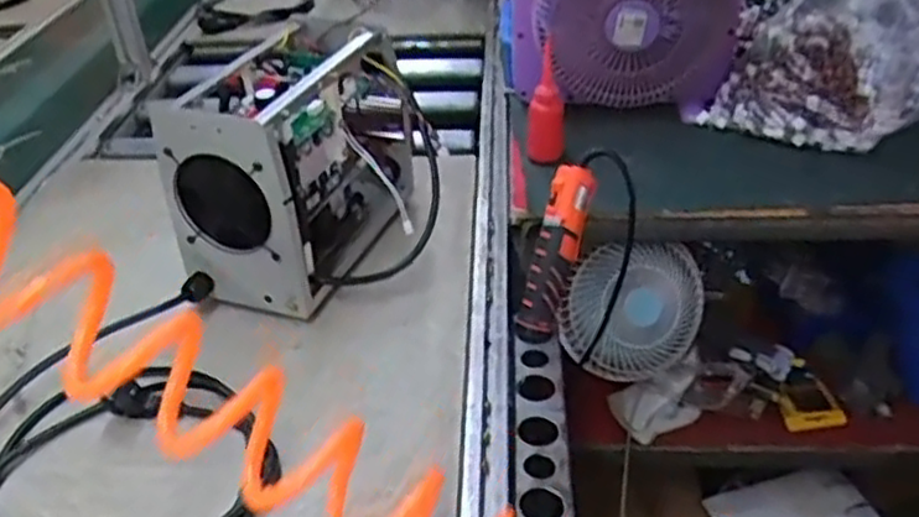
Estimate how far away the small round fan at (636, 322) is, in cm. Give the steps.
Edges: (557, 312), (703, 312)
Real span across the view ≈ 20.1 cm
Span in the image = 703 - 557 = 146 px
Focal length ≈ 840 px
Distance = focal length * real span / span in the image = 840 * 20.1 / 146 = 115.6 cm
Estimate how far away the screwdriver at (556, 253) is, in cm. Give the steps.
Edges: (580, 164), (532, 341)
Real span across the view ≈ 20.0 cm
Span in the image = sqrt((580 - 532)^2 + (341 - 164)^2) = 183 px
Distance = focal length * real span / span in the image = 840 * 20.0 / 183 = 91.8 cm
